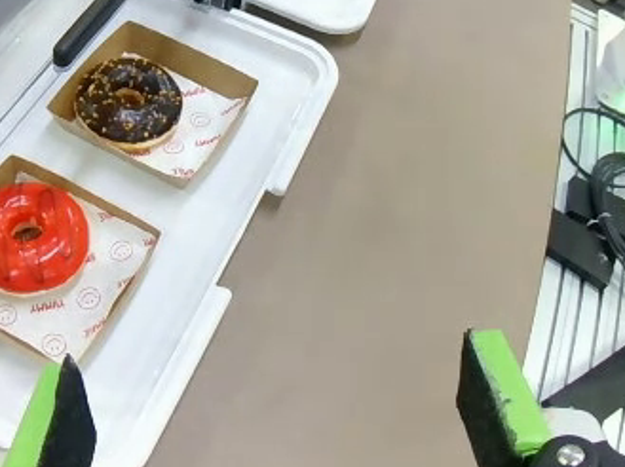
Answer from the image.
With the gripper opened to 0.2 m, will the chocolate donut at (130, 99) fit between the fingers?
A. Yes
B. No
A. Yes

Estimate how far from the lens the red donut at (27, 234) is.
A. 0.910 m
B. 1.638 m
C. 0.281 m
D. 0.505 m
D. 0.505 m

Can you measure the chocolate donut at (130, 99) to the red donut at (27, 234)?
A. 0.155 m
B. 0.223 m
A. 0.155 m

